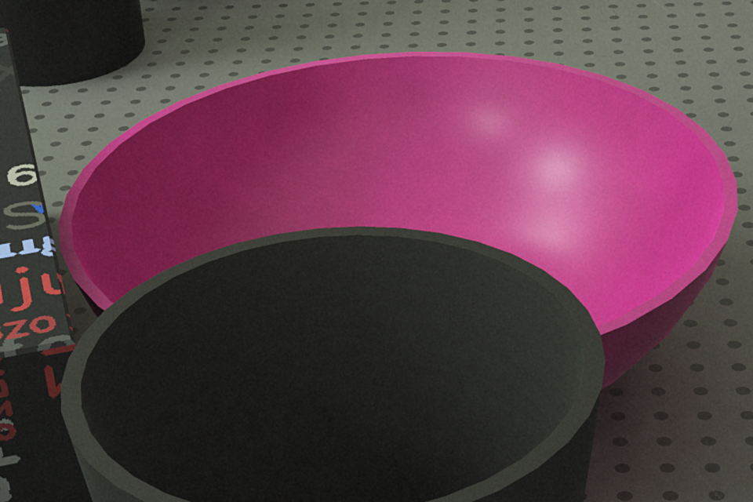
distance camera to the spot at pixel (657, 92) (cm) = 56.1
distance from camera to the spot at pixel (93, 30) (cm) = 59.0
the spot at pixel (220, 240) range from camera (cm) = 46.1
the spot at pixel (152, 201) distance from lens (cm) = 45.1
